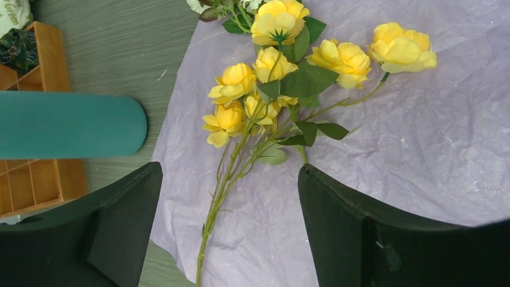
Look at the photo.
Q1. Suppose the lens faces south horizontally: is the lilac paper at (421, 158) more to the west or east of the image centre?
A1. West

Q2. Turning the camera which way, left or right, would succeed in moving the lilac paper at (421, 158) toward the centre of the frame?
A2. Right

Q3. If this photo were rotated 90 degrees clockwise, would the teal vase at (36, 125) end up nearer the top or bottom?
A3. Top

